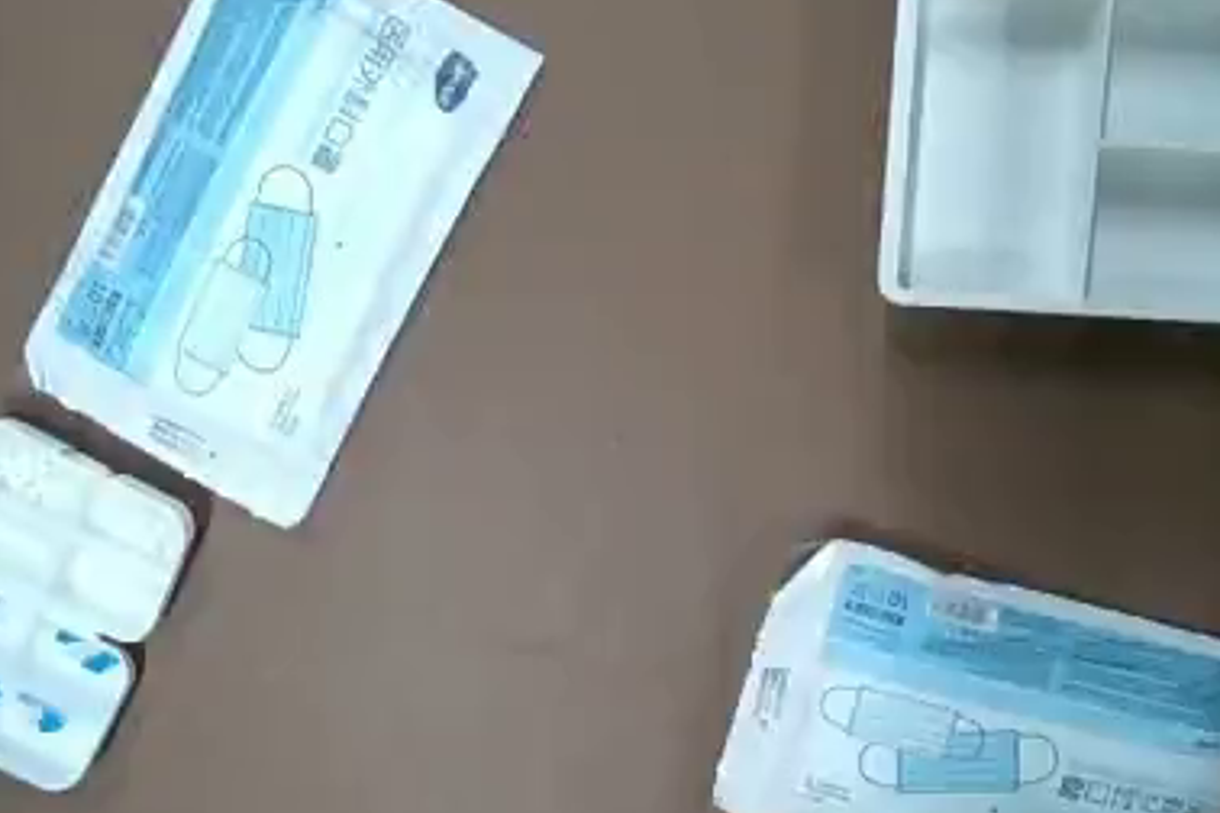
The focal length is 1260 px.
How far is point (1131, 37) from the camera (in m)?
0.550
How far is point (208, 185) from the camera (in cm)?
55.7
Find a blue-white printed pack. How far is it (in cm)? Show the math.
Location: (324, 114)
Endpoints: (126, 135), (418, 288)
Apparent size = sqrt((418 - 126)^2 + (288 - 135)^2) = 330 px
Physical size ≈ 14.5 cm
Depth = focal length * physical size / apparent size = 1260 * 14.5 / 330 = 55.4 cm
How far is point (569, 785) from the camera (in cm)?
60.8
